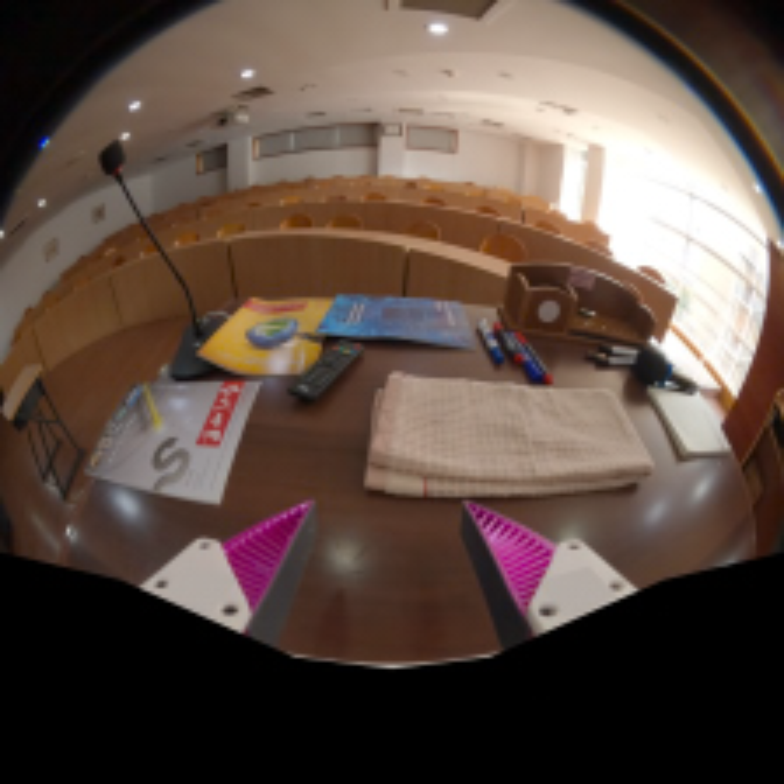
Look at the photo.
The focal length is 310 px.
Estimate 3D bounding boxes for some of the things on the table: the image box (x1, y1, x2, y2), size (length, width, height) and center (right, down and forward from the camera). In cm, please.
1. beige folded towel: [364, 374, 654, 497], [37.5, 18.0, 2.7], [16.6, 4.8, 35.9] cm

